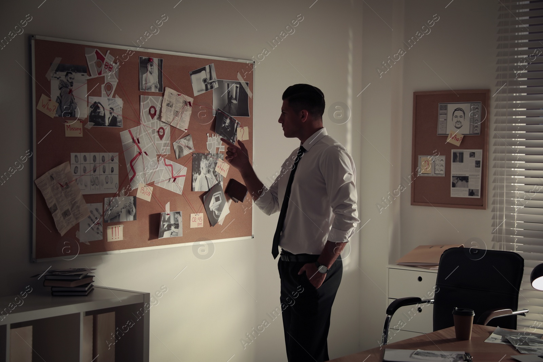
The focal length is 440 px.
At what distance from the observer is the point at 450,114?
134 inches

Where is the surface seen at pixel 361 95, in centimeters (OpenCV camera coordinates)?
(76, -71, 366)

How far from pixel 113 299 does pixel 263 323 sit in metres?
1.38

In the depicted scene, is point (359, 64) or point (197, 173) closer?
point (197, 173)

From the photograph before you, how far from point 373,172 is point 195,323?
1.86 m

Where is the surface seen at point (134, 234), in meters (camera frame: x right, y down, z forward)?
(-0.76, 0.30, 2.43)

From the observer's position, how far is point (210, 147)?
2.72m

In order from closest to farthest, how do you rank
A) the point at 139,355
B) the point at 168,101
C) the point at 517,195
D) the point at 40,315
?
the point at 40,315 < the point at 139,355 < the point at 168,101 < the point at 517,195

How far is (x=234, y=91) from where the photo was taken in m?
2.82

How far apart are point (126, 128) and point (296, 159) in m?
0.95

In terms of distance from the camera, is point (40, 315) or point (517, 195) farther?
point (517, 195)

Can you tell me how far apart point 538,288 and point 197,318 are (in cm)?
188

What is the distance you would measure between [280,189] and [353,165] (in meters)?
0.39

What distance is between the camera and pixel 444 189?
3.45 meters

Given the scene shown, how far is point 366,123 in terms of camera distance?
3650 mm

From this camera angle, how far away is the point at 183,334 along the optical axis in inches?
104

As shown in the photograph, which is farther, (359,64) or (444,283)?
(359,64)

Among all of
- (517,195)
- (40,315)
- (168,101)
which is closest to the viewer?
(40,315)

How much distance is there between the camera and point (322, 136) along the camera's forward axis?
83.4 inches

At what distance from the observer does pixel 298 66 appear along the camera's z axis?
3.20 metres

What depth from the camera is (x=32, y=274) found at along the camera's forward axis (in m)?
2.09

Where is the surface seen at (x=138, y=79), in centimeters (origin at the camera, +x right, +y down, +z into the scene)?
(-73, -56, 242)

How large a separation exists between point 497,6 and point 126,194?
2914 millimetres
